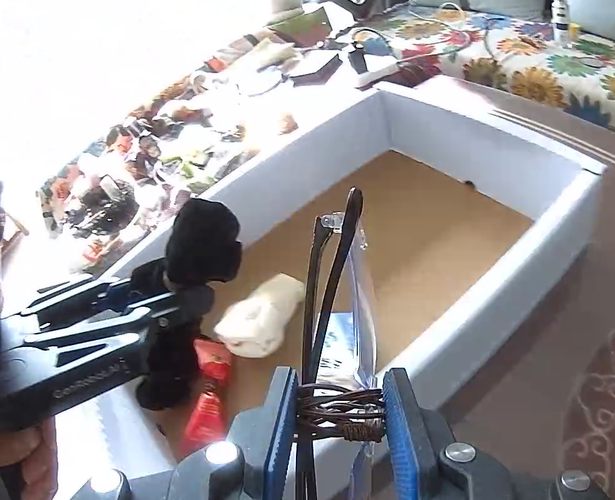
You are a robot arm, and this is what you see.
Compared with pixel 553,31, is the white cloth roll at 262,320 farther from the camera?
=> No
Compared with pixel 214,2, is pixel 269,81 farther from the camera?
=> No
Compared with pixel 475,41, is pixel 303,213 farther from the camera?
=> No
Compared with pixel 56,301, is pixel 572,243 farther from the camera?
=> Yes
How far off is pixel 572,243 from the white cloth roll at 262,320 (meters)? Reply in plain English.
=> 0.293 m or so.
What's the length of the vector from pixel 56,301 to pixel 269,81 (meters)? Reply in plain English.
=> About 0.675 m apart.
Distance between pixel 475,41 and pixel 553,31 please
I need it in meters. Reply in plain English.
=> I get 0.271 m.
